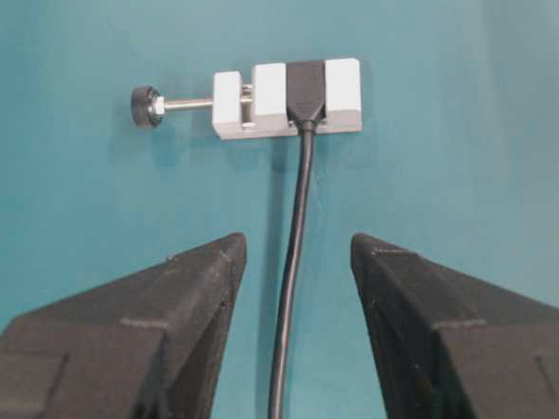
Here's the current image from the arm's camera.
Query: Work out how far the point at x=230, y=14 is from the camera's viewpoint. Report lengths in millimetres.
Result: 316 mm.
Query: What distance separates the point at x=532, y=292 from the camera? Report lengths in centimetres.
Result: Maybe 25 cm.
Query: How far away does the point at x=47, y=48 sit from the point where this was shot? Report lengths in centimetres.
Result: Approximately 32 cm.
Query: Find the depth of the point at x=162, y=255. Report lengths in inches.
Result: Around 11 in.
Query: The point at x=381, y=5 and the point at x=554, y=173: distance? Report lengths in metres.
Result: That's roughly 0.12 m.
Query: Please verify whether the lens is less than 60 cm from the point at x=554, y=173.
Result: yes
